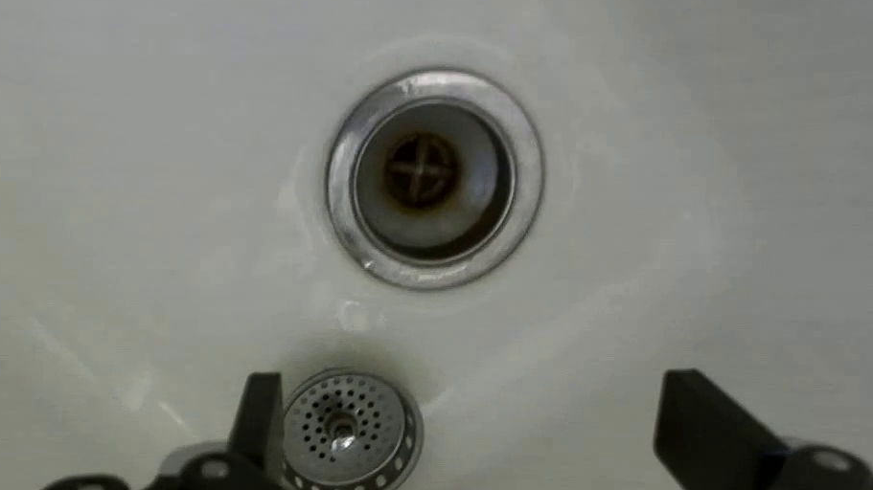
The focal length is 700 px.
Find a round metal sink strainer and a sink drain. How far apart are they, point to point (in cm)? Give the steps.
Round metal sink strainer: pixel (353, 425), depth ≈ 39.4 cm
Sink drain: pixel (434, 184), depth ≈ 36.6 cm
Offset in the image plane ≈ 13.7 cm
Depth offset = 39.4 − 36.6 = 2.8 cm
Straight-line distance = √(offset in the image plane² + depth offset²) = √(13.7² + 2.8²) = 14.0 cm
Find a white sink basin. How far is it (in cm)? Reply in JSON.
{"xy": [34, 251], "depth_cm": 35.9}
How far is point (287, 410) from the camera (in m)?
0.386
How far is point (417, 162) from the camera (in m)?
0.361
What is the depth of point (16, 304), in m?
0.364
